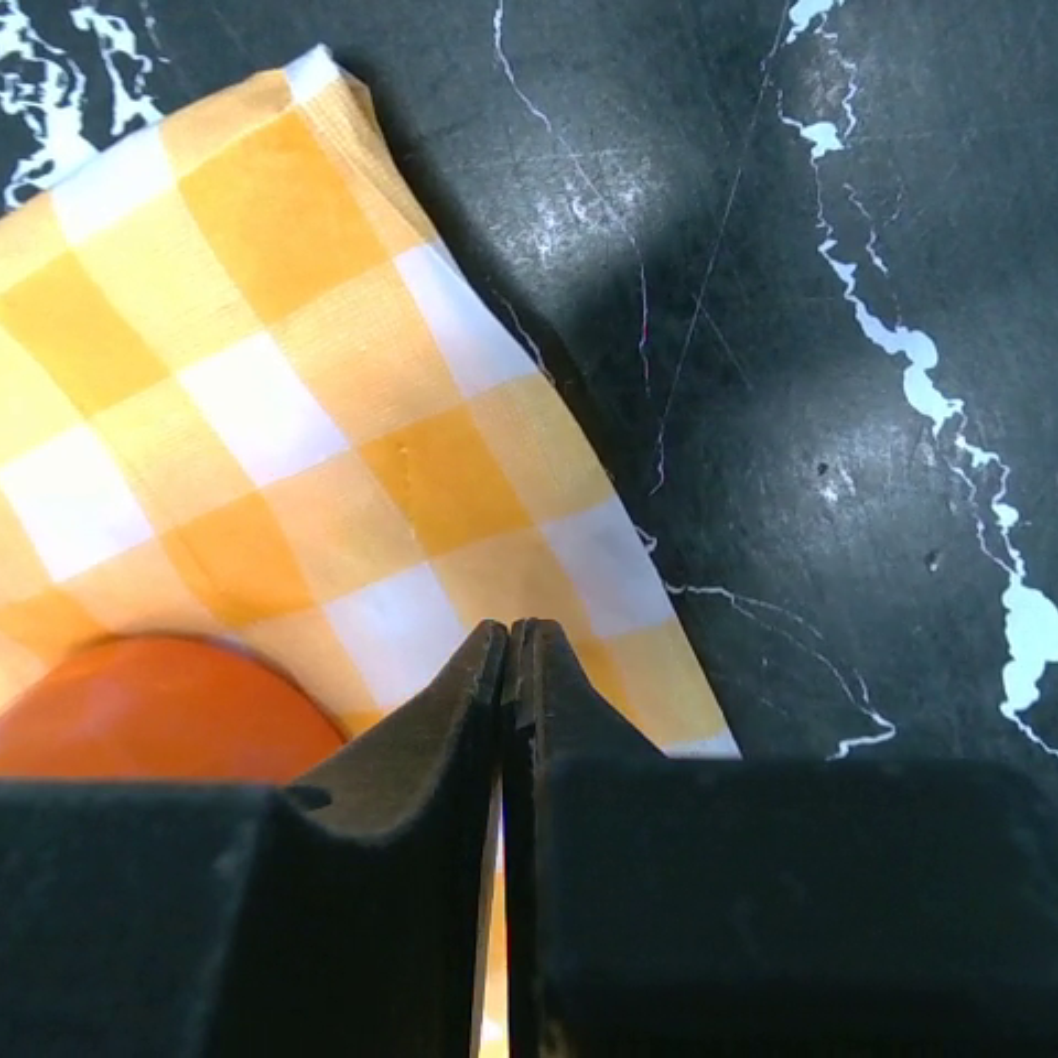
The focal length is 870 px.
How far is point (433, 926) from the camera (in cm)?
6.2
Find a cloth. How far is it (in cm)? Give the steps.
Location: (210, 395)
Endpoints: (275, 72), (290, 671)
Size in pixels = √((290 − 275)² + (671 − 72)²) = 599 px
True size ≈ 11.2 cm
Distance from the camera = focal length × true size ÷ size in pixels = 870 × 11.2 ÷ 599 = 16.3 cm
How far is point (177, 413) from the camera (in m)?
0.161
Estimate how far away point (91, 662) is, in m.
0.177
